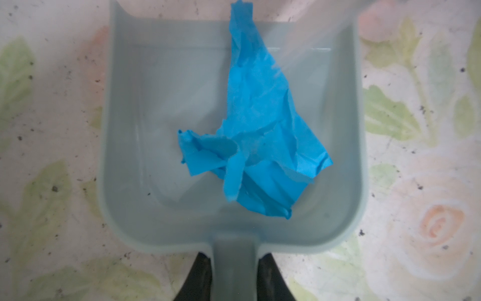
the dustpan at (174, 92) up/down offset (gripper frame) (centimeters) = 7 up
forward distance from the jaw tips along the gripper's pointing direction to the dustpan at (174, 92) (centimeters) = 4
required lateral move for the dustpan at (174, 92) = left
